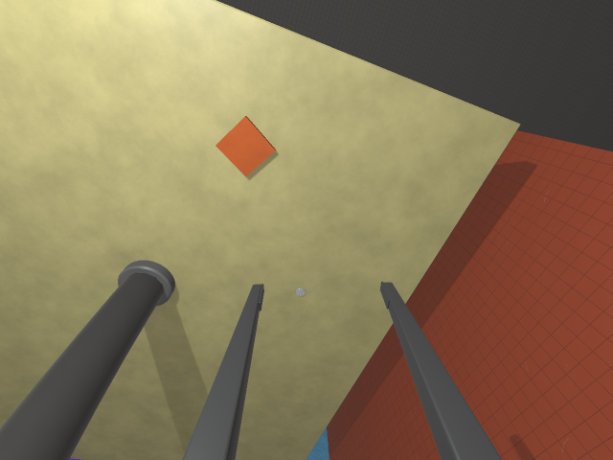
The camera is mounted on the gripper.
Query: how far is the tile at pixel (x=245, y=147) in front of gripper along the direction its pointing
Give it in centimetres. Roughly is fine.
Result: About 28 centimetres
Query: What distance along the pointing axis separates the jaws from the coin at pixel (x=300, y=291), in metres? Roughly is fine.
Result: About 0.28 metres
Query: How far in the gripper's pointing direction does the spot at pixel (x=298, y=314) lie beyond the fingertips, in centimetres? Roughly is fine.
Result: About 28 centimetres
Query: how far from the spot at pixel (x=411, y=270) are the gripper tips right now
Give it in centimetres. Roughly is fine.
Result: About 41 centimetres
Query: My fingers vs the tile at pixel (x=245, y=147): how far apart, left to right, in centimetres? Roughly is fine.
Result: Left by 9 centimetres
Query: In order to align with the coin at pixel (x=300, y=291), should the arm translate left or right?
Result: Left
